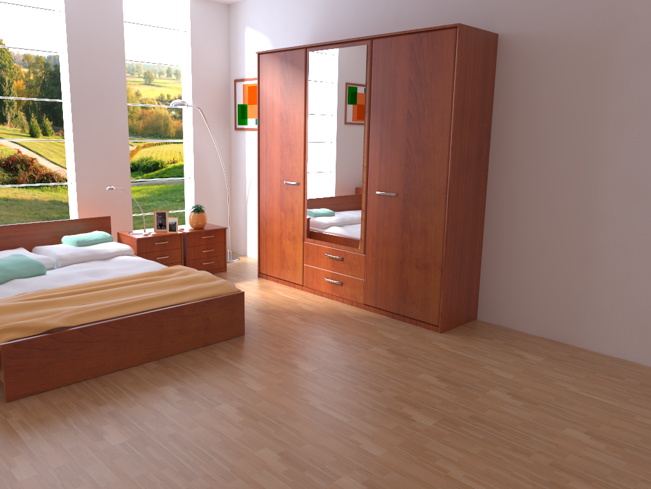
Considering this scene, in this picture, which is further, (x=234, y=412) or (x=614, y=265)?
(x=614, y=265)

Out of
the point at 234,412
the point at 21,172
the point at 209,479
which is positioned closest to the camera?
the point at 209,479

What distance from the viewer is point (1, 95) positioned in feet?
20.7

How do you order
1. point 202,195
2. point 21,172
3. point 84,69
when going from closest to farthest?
1. point 84,69
2. point 202,195
3. point 21,172

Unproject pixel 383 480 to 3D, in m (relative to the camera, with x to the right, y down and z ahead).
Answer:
(0.23, 0.91, 2.19)

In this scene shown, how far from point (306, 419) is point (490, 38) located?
2683mm

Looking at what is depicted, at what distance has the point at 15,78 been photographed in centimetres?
637

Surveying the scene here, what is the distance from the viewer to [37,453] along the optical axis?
2.32 meters

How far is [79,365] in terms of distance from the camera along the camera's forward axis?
2.96 m

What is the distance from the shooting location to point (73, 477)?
216 cm

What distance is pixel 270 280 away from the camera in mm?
5099

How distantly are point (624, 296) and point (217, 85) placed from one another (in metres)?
4.28

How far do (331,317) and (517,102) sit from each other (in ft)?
6.40

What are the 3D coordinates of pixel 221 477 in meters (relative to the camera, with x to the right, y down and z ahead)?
(-0.40, 0.90, 2.18)

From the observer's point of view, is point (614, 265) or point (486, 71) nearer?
point (614, 265)

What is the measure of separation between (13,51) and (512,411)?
21.0 ft

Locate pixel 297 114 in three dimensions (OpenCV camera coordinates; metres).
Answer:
(-0.23, -1.06, 4.59)

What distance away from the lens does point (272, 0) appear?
17.4ft

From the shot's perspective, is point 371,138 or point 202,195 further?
point 202,195

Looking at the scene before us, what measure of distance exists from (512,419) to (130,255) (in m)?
3.19

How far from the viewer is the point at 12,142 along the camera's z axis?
645 cm

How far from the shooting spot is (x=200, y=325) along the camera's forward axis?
11.4 feet

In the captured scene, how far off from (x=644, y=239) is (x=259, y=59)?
327 cm
